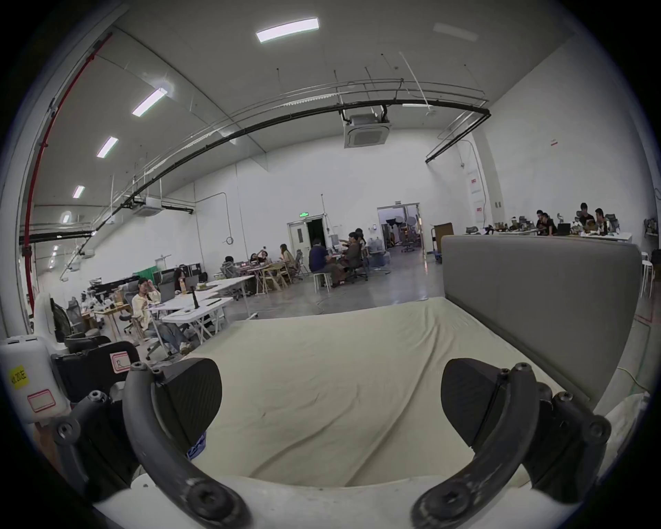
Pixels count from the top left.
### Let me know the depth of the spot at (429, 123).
~571.4 cm

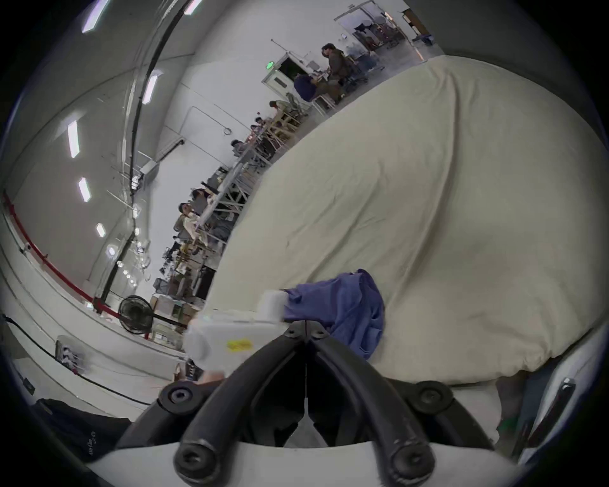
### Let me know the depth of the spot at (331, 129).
~94.7 cm

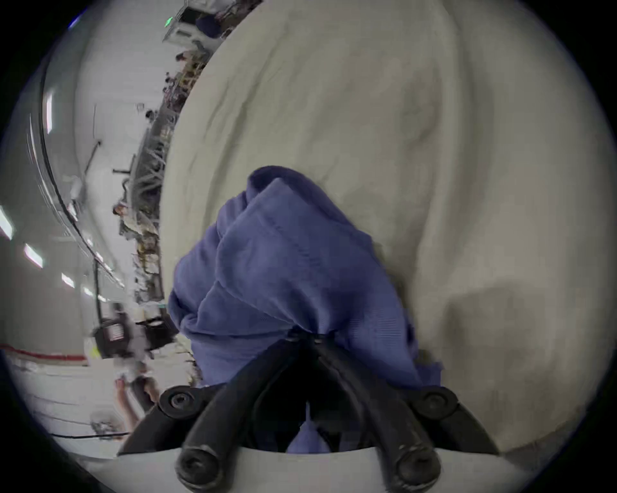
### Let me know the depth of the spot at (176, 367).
~132.6 cm

